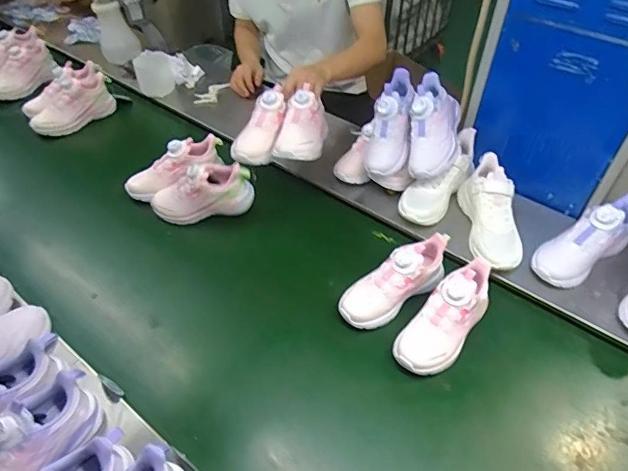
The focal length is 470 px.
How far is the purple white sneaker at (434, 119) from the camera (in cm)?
91.4
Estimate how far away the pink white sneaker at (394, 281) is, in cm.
80.2
